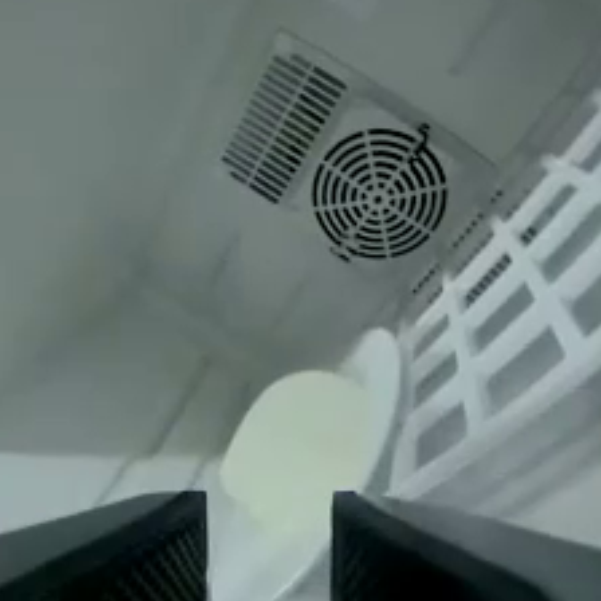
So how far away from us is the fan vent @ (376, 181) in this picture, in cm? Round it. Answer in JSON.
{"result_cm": 22}
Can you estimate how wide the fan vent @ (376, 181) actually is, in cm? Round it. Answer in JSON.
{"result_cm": 8}
